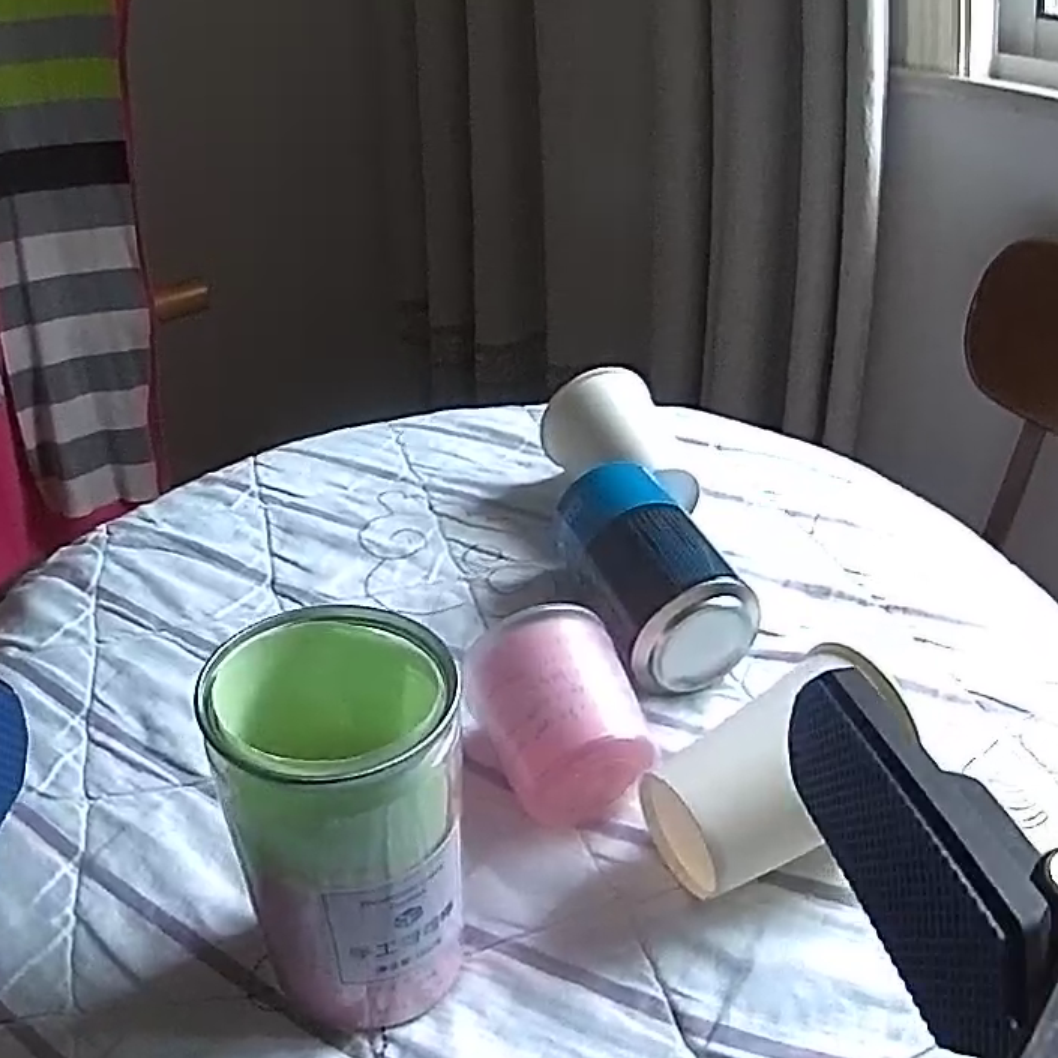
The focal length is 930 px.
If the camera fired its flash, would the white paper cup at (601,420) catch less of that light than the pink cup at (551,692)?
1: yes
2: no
1
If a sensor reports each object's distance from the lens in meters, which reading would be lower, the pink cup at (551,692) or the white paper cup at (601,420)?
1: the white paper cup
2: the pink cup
2
